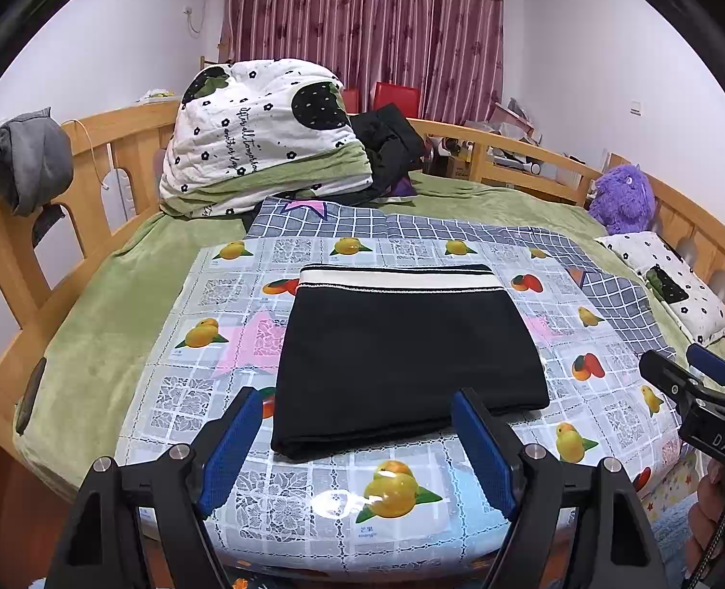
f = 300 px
Measured from the camera, is the bundled white quilt @ (256, 133) farther than the plastic sheet @ (313, 503)? (Y/N)
Y.

Checking: how far is the white-striped waistband @ (395, 278) from my camera right now? No need to be exact.
448 mm.

camera to the point @ (106, 316) distance pls
No need to be exact.
399 mm.

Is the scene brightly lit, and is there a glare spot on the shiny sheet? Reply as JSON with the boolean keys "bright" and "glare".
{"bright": true, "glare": true}

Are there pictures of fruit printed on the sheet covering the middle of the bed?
Yes, there are

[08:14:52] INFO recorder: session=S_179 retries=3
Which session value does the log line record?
S_179

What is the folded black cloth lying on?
A fruit-patterned plastic sheet

